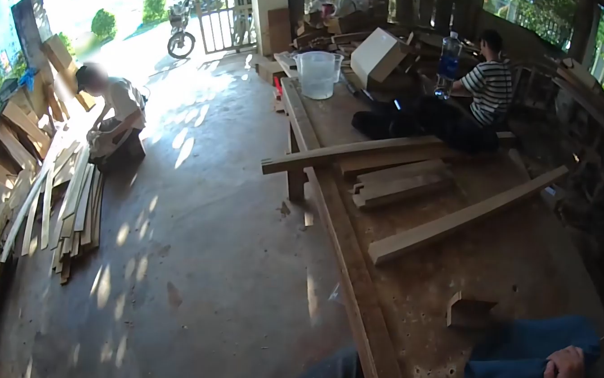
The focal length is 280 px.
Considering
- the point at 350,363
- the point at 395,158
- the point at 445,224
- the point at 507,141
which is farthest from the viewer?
the point at 507,141

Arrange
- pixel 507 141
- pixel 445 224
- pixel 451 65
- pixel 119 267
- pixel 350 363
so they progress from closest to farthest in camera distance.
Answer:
pixel 350 363, pixel 445 224, pixel 507 141, pixel 451 65, pixel 119 267

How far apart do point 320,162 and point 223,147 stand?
1331 mm

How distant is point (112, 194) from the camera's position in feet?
5.369

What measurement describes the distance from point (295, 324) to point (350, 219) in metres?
0.642

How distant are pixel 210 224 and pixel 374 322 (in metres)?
1.111

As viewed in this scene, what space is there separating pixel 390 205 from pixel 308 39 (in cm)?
273.7

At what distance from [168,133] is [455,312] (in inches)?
90.50

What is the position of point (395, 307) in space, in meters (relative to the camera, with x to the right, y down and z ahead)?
(0.183, 0.226, 0.480)

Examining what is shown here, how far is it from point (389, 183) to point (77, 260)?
1.647 meters

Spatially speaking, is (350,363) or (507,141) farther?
(507,141)

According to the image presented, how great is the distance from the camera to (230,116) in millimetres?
2228

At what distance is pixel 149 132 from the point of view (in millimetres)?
2091

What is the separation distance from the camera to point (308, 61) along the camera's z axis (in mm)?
984

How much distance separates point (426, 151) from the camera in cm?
74.7

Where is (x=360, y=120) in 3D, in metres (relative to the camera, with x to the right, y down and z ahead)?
(0.186, -0.222, 0.863)

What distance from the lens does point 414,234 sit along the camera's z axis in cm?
56.5

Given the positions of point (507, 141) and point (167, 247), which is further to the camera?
point (167, 247)

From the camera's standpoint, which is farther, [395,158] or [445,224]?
[395,158]

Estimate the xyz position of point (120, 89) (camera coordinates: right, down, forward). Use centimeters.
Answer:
(-123.0, -71.3, 151.8)

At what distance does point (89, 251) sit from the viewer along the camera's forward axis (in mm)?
1269

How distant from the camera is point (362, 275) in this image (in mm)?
522

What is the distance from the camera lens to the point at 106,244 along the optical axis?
132.2 cm
